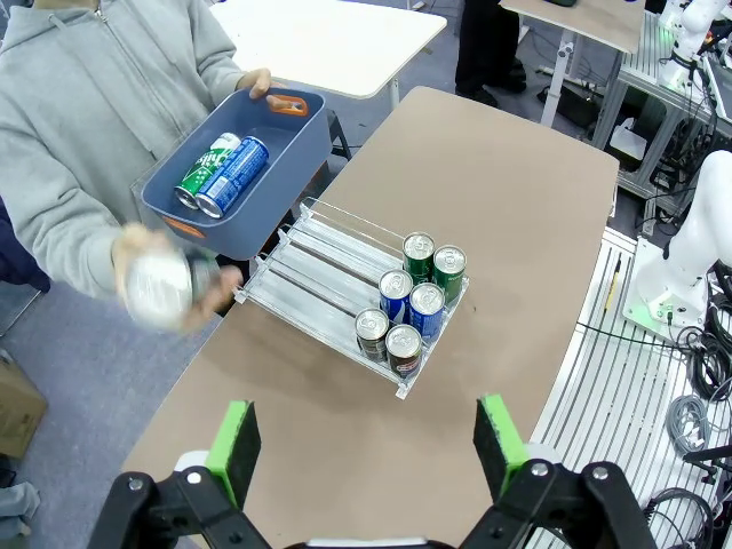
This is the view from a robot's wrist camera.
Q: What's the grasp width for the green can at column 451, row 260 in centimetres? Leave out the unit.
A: 4.4
